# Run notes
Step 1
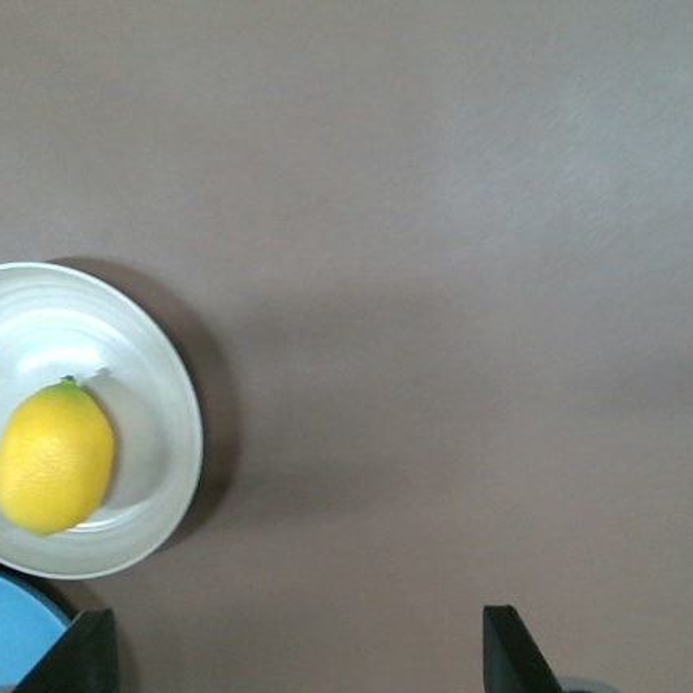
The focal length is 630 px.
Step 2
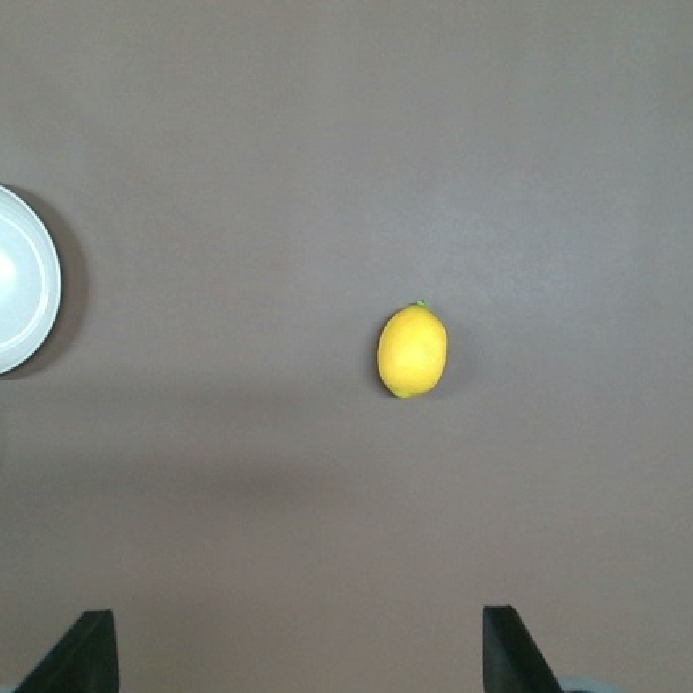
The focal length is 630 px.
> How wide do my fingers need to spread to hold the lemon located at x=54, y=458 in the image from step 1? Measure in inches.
3.0 inches
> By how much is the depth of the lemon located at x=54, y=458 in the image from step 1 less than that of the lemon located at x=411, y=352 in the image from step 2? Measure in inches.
9.0 inches
